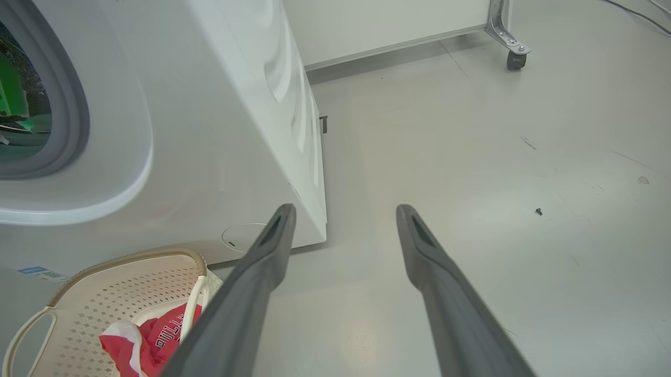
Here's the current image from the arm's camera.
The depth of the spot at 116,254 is 408 mm.
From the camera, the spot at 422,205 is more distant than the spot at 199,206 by 154 mm.
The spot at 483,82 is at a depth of 683 mm.
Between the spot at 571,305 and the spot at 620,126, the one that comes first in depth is the spot at 571,305.
